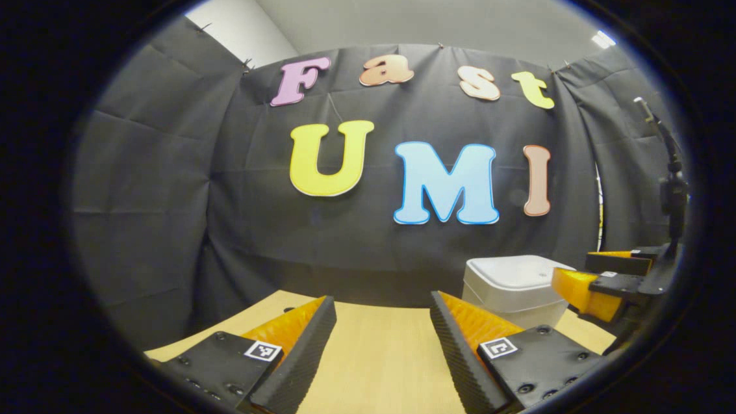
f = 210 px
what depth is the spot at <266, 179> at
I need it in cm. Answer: around 81.2 centimetres
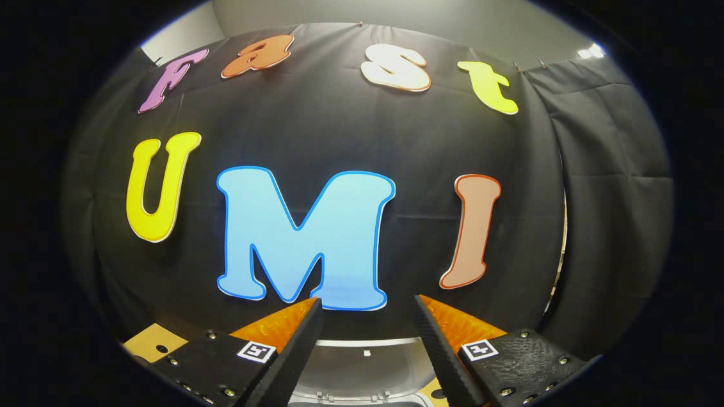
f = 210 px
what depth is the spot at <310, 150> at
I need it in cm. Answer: around 35.5 centimetres
